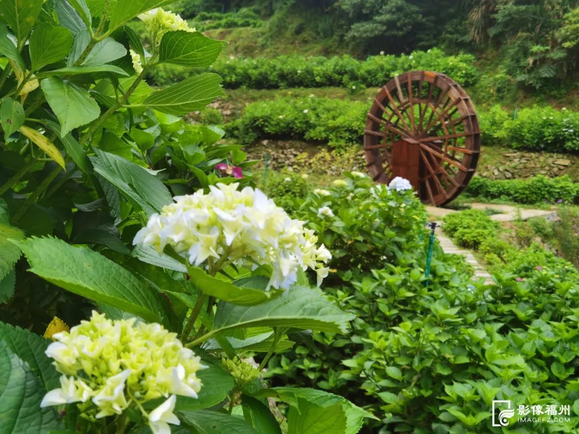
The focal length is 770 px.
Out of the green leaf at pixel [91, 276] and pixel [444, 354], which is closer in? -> The green leaf at pixel [91, 276]
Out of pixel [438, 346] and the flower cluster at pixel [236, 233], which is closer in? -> The flower cluster at pixel [236, 233]
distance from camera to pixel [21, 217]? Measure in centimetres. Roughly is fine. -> About 68 cm
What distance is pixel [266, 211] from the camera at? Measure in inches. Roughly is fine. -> About 25 in
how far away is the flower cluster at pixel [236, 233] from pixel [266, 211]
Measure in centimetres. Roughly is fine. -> About 3 cm
